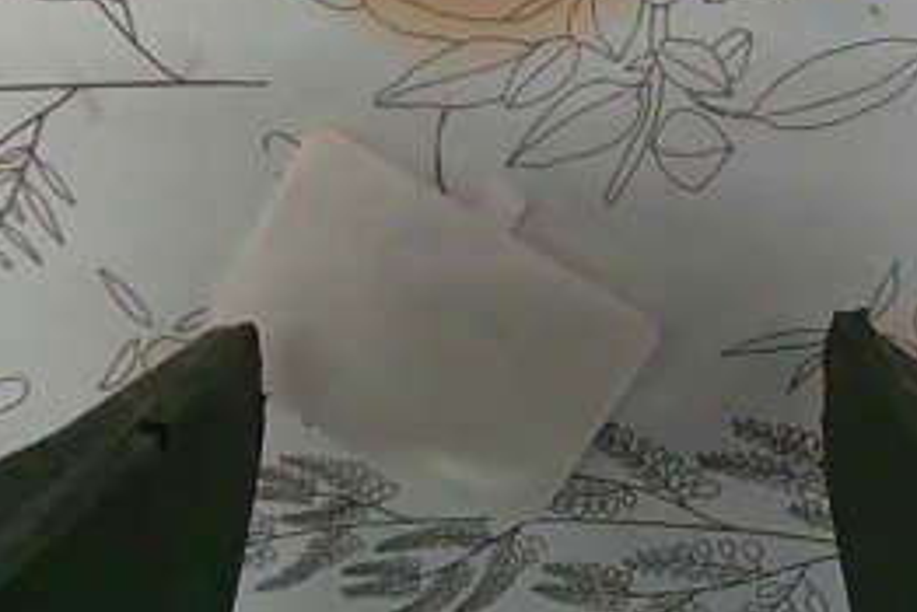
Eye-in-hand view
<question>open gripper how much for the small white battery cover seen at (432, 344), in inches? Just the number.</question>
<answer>2.0</answer>
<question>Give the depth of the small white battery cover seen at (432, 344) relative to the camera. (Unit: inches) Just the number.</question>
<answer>6.8</answer>
